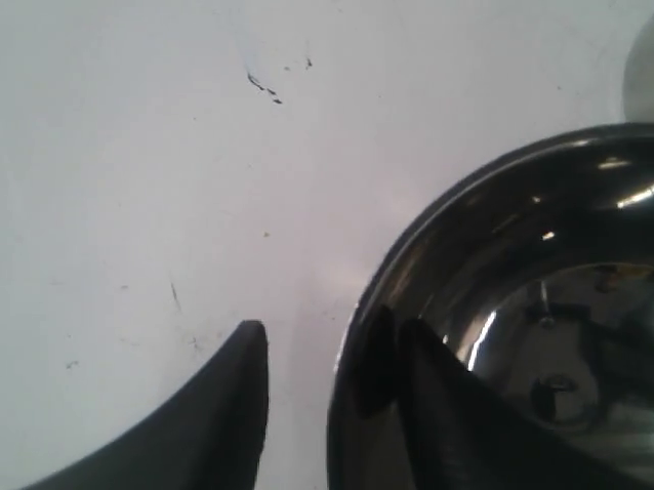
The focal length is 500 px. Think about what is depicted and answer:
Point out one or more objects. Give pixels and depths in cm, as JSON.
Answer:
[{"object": "steel bowl", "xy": [533, 234], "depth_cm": 12.5}]

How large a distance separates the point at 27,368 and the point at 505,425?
0.438ft

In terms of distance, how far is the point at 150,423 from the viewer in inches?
3.02

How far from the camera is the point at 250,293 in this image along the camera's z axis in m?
0.153

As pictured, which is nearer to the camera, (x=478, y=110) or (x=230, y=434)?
(x=230, y=434)

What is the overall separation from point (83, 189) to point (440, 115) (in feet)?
0.376

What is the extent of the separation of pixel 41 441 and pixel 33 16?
13.1cm

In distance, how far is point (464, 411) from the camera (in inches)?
3.14

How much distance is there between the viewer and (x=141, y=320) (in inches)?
5.94

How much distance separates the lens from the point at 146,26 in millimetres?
163

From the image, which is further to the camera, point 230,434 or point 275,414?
point 275,414

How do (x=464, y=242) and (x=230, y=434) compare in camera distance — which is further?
(x=464, y=242)

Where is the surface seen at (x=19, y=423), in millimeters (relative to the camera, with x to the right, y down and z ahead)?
(-87, 50, 146)

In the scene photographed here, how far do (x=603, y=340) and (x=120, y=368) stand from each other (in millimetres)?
131

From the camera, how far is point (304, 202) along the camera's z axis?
0.158 meters

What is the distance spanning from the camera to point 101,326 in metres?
0.150

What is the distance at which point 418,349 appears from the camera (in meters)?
0.101

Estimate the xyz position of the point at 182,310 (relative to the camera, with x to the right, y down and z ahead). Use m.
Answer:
(-0.043, 0.019, 0.152)
